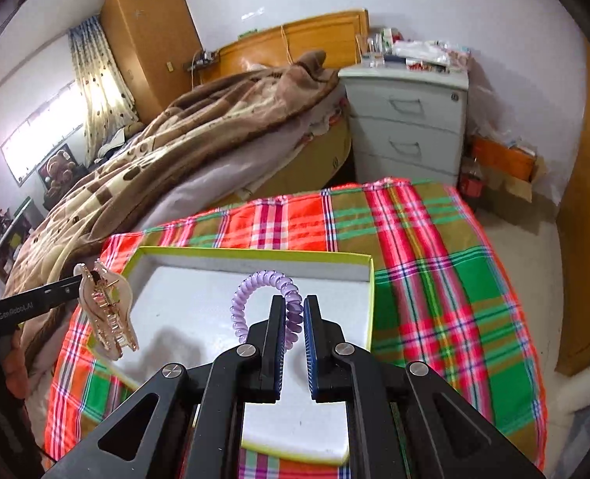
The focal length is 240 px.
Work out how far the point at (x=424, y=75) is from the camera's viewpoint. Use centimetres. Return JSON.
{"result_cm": 47.5}

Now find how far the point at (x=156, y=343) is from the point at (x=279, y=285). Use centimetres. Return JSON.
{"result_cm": 16.8}

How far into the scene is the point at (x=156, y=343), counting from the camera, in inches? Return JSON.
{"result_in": 7.8}

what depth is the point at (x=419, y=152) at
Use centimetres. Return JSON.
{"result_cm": 64.6}

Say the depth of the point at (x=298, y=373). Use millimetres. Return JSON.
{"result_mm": 159}

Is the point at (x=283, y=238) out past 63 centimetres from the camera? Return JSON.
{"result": false}

